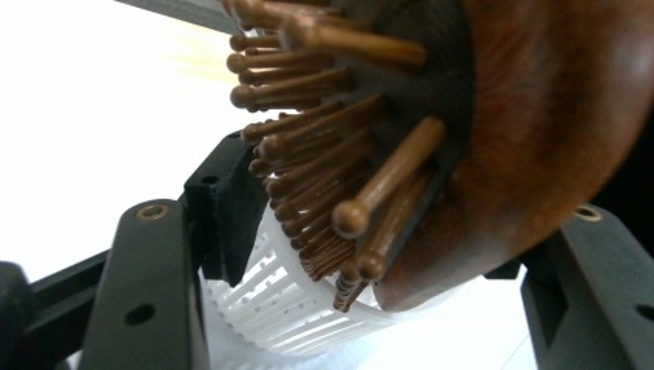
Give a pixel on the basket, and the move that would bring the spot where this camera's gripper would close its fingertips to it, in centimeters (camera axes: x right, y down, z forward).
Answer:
(284, 309), offset (-2.2, 5.5, 2.8)

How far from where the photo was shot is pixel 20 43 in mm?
209

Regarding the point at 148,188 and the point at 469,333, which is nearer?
the point at 148,188

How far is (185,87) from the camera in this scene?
24.9cm

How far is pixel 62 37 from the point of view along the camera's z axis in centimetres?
22.9

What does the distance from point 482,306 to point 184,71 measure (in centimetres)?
35.0

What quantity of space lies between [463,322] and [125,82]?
32.5cm

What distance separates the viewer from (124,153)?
192 mm

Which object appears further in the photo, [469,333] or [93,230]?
[469,333]

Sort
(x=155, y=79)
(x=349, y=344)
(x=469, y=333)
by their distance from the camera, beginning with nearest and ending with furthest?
(x=349, y=344) < (x=155, y=79) < (x=469, y=333)

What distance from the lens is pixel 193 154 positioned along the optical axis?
0.220 meters

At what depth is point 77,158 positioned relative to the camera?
0.175m

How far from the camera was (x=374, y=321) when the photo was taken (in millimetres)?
123

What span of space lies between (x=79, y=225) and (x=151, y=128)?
0.252 ft

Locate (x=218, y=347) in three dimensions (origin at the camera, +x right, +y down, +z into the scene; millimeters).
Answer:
(-54, 81, 166)

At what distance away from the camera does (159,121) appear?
0.219 metres

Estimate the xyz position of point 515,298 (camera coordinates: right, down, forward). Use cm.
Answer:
(21.3, 12.7, 37.5)

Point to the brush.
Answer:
[542, 116]
